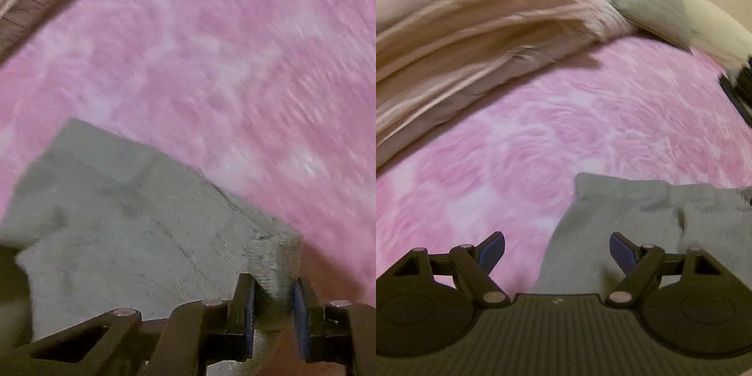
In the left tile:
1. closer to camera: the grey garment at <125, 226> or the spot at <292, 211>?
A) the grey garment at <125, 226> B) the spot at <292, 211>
B) the spot at <292, 211>
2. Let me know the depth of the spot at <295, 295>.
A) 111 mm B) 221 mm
A) 111 mm
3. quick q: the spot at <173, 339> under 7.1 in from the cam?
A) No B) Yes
B) Yes
